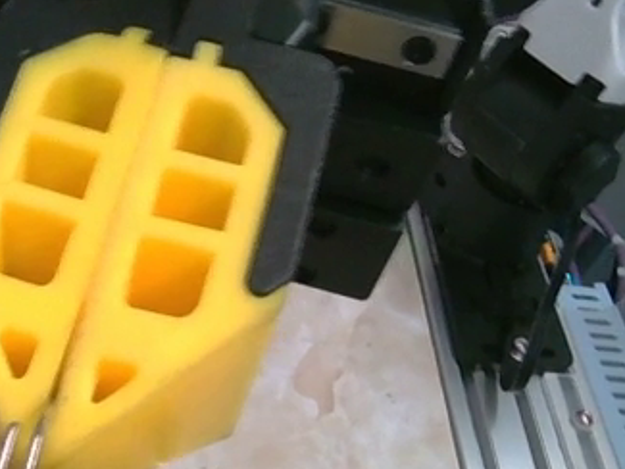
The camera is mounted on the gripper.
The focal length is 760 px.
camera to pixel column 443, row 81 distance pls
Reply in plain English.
The estimated depth of pixel column 443, row 81 from the camera is 15 centimetres.

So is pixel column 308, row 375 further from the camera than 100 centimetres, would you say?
no

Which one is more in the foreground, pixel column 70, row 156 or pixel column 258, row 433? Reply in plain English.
Looking at pixel column 70, row 156 and pixel column 258, row 433, the camera sits closer to pixel column 70, row 156.

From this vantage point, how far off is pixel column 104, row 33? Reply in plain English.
Pixel column 104, row 33 is at a depth of 11 centimetres.

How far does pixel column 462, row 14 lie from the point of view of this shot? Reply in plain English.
Pixel column 462, row 14 lies at roughly 14 centimetres from the camera.

